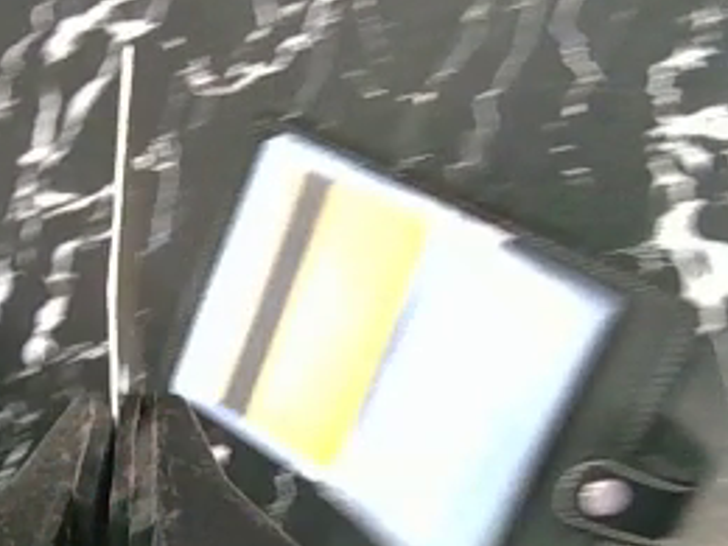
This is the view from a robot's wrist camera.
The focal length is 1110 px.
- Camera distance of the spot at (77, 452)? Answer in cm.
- Approximately 11.3 centimeters.
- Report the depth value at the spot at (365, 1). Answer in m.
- The camera is 0.363 meters from the spot at (365, 1).
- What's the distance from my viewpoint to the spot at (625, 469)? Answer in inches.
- That's 12.0 inches.
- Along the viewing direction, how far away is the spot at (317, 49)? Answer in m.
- The depth is 0.370 meters.
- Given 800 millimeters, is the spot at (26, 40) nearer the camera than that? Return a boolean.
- true
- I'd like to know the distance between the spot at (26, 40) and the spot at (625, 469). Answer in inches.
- About 11.4 inches, straight-line.
